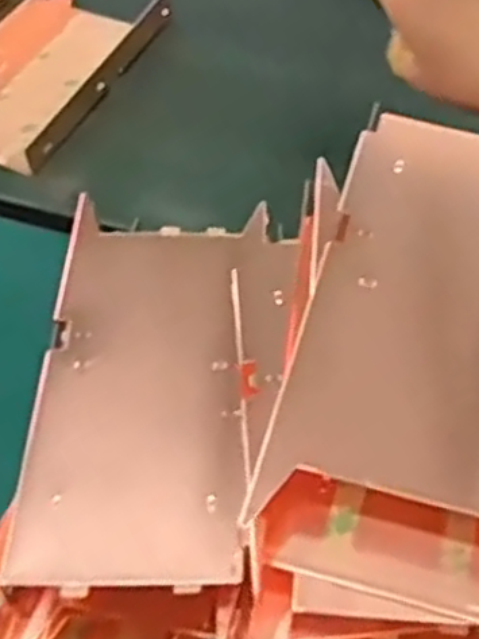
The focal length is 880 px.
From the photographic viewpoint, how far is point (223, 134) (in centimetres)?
56.5

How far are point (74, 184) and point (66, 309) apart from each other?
181 mm

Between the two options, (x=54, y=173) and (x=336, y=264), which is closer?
(x=336, y=264)

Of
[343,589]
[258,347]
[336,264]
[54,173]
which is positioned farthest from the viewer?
[54,173]

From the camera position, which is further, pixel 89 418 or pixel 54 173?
pixel 54 173

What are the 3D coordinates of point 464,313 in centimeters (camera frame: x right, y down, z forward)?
(7.1, -0.2, 27.6)

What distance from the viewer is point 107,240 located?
1.263ft

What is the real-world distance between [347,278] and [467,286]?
39 mm

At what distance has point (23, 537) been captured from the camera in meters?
0.313

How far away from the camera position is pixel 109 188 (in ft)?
1.729

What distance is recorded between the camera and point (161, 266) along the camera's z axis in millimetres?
375

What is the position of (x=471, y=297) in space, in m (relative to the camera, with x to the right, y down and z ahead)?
(0.074, -0.007, 0.279)

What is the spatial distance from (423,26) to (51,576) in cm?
28.0

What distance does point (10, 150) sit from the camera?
1.782 feet

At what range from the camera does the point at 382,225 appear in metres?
0.294

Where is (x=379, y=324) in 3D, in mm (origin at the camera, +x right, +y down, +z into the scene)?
(43, 1, 273)

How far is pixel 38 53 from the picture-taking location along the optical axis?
1.925 ft

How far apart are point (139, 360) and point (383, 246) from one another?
0.370 feet

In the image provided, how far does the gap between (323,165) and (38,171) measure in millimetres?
247

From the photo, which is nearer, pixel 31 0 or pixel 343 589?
pixel 343 589

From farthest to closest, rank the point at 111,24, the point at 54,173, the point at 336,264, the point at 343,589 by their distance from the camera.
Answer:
the point at 111,24 → the point at 54,173 → the point at 336,264 → the point at 343,589

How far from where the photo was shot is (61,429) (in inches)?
13.18
